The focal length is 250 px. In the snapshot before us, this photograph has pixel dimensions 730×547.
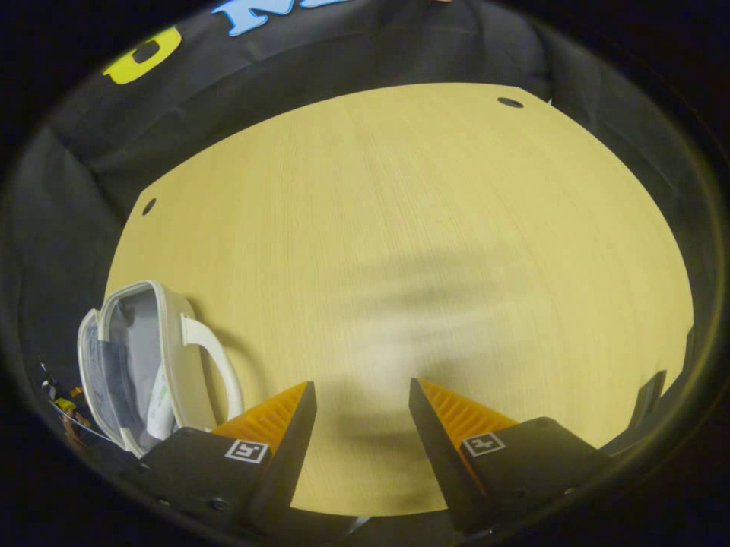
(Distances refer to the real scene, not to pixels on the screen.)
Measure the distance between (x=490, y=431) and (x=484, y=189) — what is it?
24.3 centimetres

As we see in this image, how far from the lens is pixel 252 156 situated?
1.114 ft

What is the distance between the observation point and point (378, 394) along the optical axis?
17.1 cm

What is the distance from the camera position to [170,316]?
7.19 inches

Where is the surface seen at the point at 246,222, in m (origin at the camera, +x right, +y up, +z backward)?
(-0.148, 0.073, -0.276)

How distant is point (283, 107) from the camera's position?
484 millimetres

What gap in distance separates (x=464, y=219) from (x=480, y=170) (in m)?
0.09

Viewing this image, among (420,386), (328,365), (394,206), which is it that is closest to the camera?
(420,386)

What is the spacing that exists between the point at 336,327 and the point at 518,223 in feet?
0.67

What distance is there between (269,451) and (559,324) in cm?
22.3

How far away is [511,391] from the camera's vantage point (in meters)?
0.15

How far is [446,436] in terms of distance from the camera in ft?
0.25

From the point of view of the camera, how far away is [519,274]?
18.1 cm

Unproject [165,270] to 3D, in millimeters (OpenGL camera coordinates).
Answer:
(-312, 9, -289)

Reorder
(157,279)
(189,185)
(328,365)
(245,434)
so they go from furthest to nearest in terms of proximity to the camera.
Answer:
(189,185) → (157,279) → (328,365) → (245,434)

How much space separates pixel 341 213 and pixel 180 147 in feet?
2.30

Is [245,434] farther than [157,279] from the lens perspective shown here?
No

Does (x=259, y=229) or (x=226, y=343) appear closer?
(x=226, y=343)

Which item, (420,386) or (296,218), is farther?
(296,218)

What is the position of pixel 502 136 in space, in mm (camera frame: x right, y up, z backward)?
(195, 221, -253)

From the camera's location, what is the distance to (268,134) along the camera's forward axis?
0.36 meters

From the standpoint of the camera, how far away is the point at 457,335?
0.18 m

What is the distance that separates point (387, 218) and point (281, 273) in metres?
0.12
